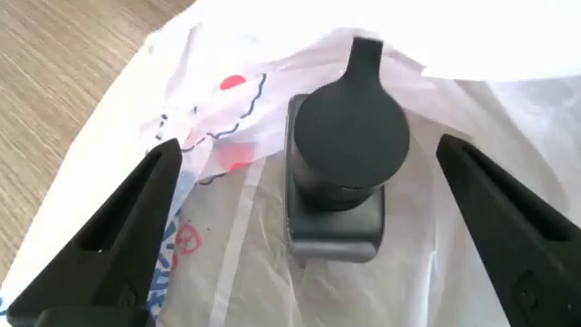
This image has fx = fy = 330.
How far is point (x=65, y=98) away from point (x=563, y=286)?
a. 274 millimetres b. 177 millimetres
a. 274 millimetres
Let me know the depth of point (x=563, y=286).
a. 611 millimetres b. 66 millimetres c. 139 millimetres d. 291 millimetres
b. 66 millimetres
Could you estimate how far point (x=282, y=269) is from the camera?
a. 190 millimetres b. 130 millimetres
a. 190 millimetres
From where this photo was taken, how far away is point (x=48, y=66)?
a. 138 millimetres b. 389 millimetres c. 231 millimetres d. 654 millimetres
c. 231 millimetres
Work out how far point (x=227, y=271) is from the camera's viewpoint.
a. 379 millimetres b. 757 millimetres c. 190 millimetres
c. 190 millimetres
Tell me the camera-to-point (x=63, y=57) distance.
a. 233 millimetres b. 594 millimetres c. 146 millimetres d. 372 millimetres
a. 233 millimetres
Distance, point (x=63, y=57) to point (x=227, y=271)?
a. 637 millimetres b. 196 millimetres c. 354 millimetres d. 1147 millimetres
b. 196 millimetres
